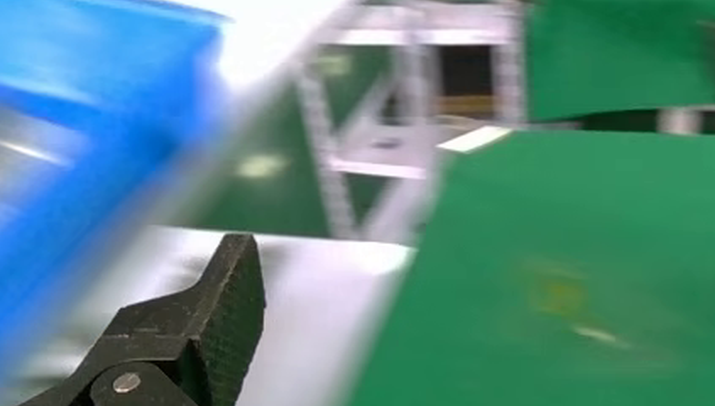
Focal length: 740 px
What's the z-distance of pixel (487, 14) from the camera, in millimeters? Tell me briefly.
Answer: Roughly 1580 mm.
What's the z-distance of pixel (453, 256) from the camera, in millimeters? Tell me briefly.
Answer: Roughly 732 mm.
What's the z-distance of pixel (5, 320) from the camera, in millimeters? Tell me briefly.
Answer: Roughly 338 mm.
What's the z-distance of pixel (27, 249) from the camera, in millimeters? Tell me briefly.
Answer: Roughly 341 mm.
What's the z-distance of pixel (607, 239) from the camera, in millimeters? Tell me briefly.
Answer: Roughly 714 mm.
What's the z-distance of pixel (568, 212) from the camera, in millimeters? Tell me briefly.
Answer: Roughly 758 mm.
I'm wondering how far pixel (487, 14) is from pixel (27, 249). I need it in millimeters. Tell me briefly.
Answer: Roughly 1380 mm.
